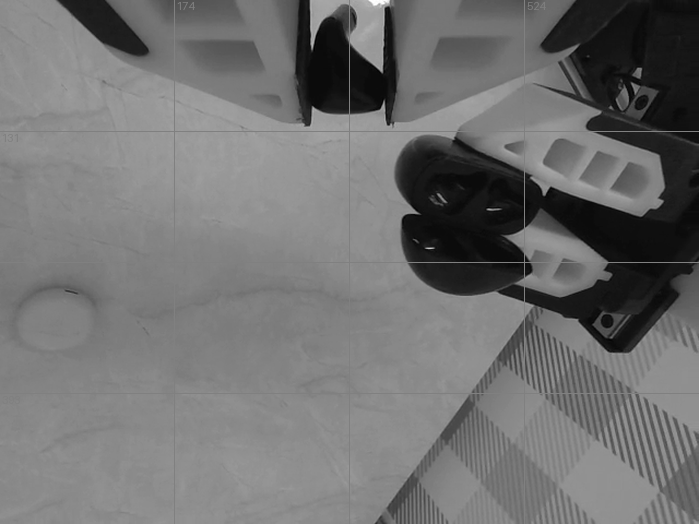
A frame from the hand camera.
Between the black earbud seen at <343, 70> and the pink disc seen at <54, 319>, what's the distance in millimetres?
325 millimeters.
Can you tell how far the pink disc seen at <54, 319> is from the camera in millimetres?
311 millimeters.
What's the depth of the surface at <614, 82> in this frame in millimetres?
493 millimeters.
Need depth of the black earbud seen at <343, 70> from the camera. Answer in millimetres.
84 millimeters.
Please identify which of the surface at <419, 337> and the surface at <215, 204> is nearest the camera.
The surface at <215, 204>.
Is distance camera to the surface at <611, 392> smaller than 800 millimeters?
Yes.
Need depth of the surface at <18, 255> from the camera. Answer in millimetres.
300 millimeters.
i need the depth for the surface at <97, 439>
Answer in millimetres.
394 millimeters.
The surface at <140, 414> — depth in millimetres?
405 millimeters.
